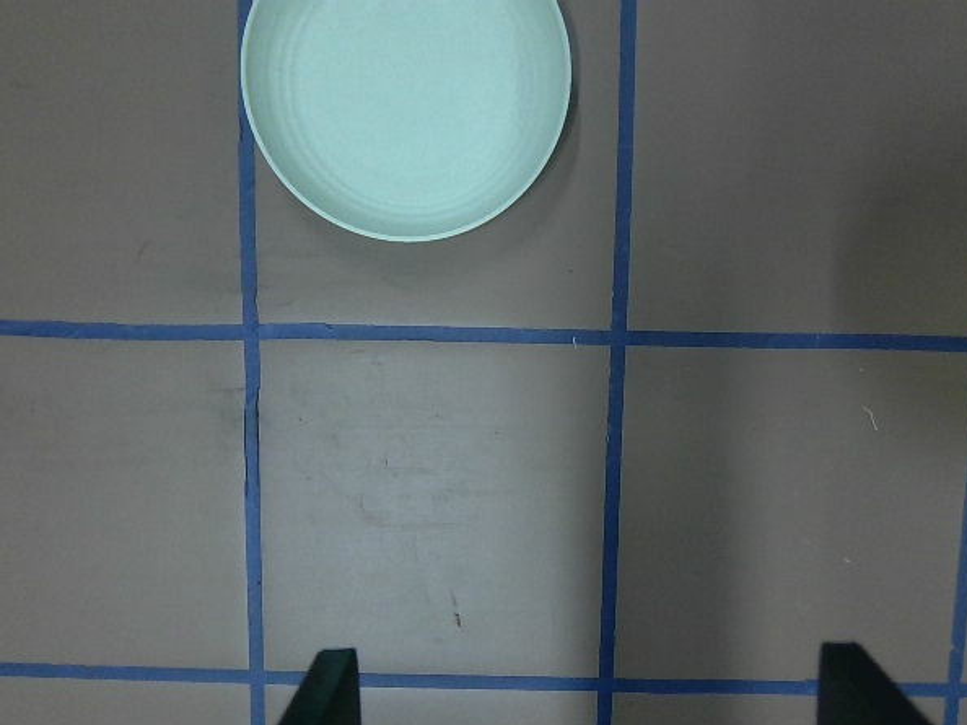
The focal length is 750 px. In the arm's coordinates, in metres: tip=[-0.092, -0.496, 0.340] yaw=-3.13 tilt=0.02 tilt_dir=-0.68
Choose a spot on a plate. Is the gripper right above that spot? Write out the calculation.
Plate: at (407, 118)
Spot straight below the gripper: (550, 430)
Error right in the picture ~ -0.089 m
Error up in the picture ~ 0.202 m
Picture right, in the arm's axes = (cos(yaw), sin(yaw)) = (cos(-3.13), sin(-3.13)) = (-1.000, -0.012)
Picture up, in the arm's axes = (-sin(yaw), cos(yaw)) = (0.012, -1.000)
Move = error right * picture right + error up * picture up = -0.089 * (-1.000, -0.012) + 0.202 * (0.012, -1.000) = (0.091, -0.201) m
Goal = tip + move = (-0.092, -0.496) + (0.091, -0.201) = (-0.001, -0.697) m
Distance to move = sqrt(0.091**2 + (-0.201)**2) = 0.221 m
Lined up (within 0.02 m)? 0.221 >= 0.02, so no
